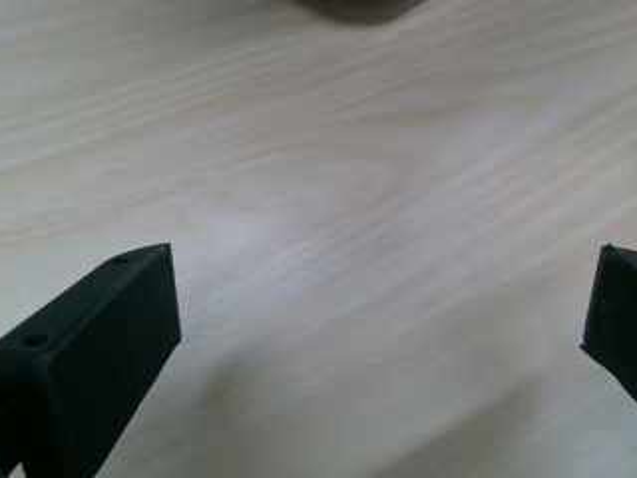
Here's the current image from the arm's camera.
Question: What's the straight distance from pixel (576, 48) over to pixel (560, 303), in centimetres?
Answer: Somewhere around 11.2 centimetres.

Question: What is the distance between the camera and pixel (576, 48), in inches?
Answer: The depth is 6.5 inches.

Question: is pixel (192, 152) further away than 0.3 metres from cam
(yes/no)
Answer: no

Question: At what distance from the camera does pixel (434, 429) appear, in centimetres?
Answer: Its depth is about 10.4 centimetres.

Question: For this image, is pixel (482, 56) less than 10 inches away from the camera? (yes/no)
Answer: yes

